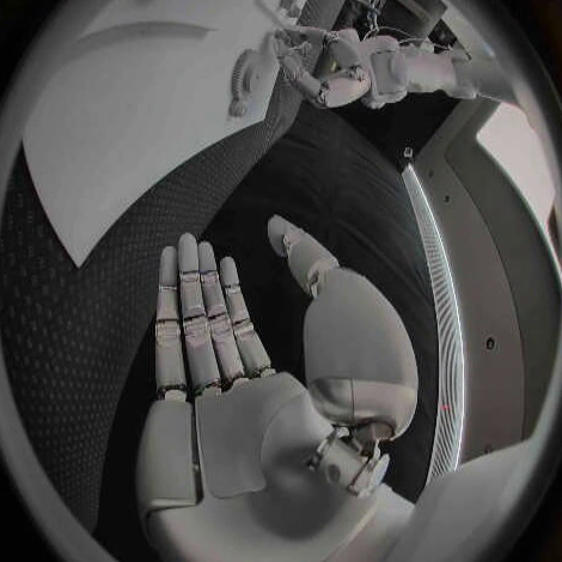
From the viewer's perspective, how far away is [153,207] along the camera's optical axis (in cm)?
13.5

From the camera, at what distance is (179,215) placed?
0.194 meters

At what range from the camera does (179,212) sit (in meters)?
0.191

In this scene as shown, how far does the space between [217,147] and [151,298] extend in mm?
207

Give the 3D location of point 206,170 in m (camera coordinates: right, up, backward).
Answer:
(-0.112, 0.134, -0.205)

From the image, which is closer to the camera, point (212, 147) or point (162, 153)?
point (162, 153)

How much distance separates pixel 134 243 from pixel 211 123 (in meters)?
0.143

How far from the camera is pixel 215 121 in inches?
6.11

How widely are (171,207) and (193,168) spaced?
0.165ft

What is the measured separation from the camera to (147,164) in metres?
0.098

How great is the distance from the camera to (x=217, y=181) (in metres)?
0.256

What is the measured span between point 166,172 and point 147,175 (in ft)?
0.087

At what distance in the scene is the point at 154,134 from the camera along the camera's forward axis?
88 millimetres

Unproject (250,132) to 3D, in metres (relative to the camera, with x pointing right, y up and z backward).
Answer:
(-0.062, 0.249, -0.278)

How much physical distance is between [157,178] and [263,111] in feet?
0.896

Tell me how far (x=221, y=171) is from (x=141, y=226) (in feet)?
0.574

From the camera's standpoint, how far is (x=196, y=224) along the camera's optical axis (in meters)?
0.257

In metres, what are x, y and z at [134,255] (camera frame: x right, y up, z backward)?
(-0.160, 0.023, -0.131)

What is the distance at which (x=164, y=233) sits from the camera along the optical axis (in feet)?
0.572

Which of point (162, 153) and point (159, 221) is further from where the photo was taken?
point (159, 221)
